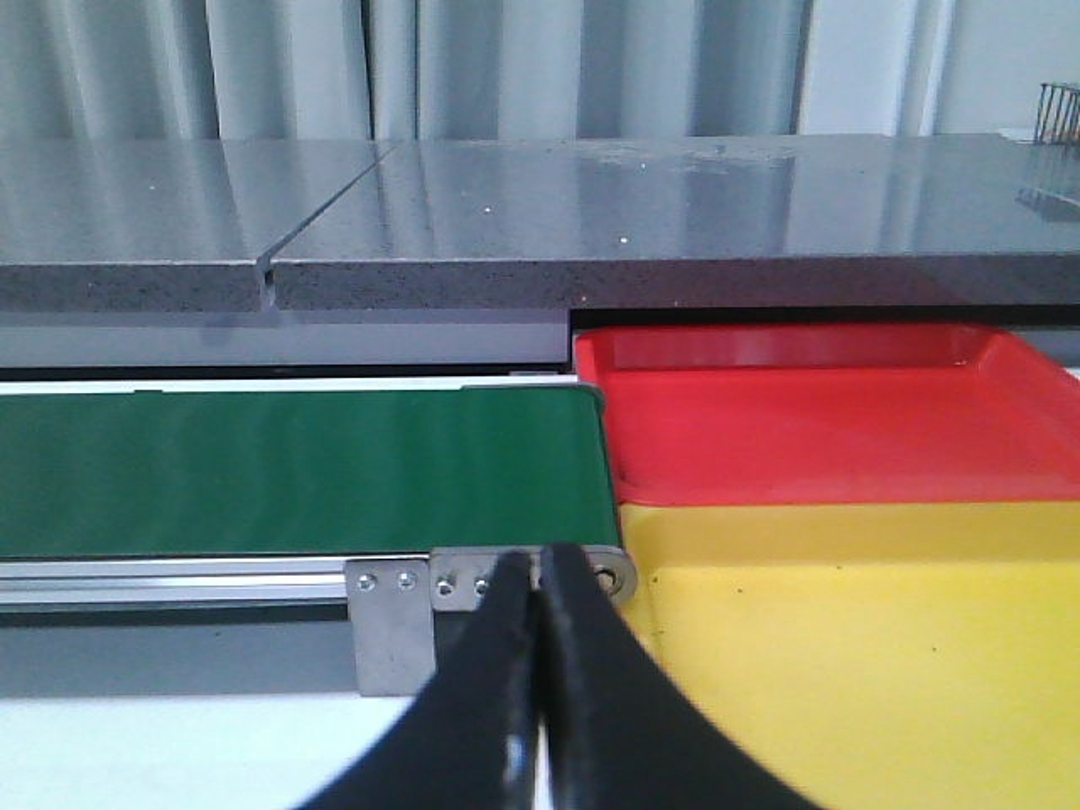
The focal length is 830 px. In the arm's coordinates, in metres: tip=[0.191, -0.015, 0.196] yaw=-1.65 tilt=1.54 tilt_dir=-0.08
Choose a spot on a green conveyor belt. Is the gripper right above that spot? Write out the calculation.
Green conveyor belt: pixel (140, 473)
Where the gripper would land: below the picture
Gap right in the picture: about -0.194 m
Gap up in the picture: about 0.243 m
Picture right, in the arm's axes = (cos(yaw), sin(yaw)) = (cos(-1.65), sin(-1.65)) = (-0.079, -0.997)
Picture up, in the arm's axes = (-sin(yaw), cos(yaw)) = (0.997, -0.079)
Move = gap right * picture right + gap up * picture up = -0.194 * (-0.079, -0.997) + 0.243 * (0.997, -0.079) = (0.258, 0.174) m
New position = tip + move = (0.191, -0.015) + (0.258, 0.174) = (0.449, 0.159) m
Distance to move = sqrt(0.258^2 + 0.174^2) = 0.311 m
Lined up (within 0.02 m)? 0.311 >= 0.02, so no
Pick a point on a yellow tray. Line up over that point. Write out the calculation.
Yellow tray: pixel (886, 650)
Where the gripper would land: below the picture
Gap right in the picture: about 0.136 m
Gap up in the picture: about 0.201 m
Picture right, in the arm's axes = (cos(yaw), sin(yaw)) = (cos(-1.65), sin(-1.65)) = (-0.079, -0.997)
Picture up, in the arm's axes = (-sin(yaw), cos(yaw)) = (0.997, -0.079)
Move = gap right * picture right + gap up * picture up = 0.136 * (-0.079, -0.997) + 0.201 * (0.997, -0.079) = (0.190, -0.151) m
New position = tip + move = (0.191, -0.015) + (0.190, -0.151) = (0.381, -0.166) m
Distance to move = sqrt(0.190^2 + (-0.151)^2) = 0.243 m
Already lined up (within 0.02 m)? 0.243 >= 0.02, so no
